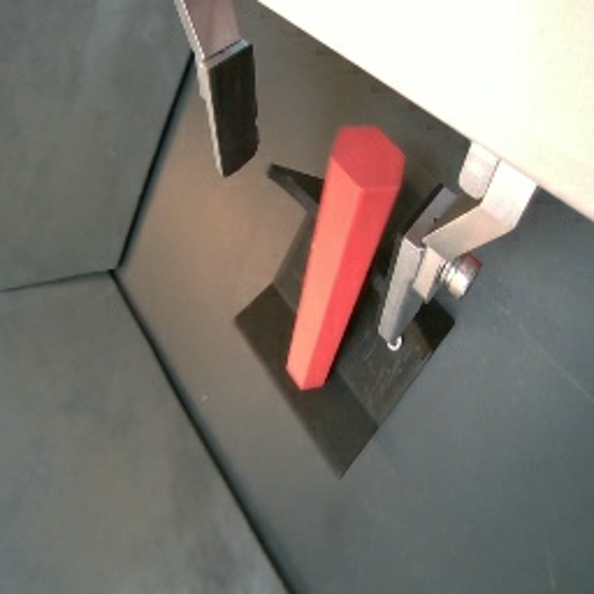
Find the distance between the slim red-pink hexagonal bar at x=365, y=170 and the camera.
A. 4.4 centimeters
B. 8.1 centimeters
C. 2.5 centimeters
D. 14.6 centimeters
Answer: D
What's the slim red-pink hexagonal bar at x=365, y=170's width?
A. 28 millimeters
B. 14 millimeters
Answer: A
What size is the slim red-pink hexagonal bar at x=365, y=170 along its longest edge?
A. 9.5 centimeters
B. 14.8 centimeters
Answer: B
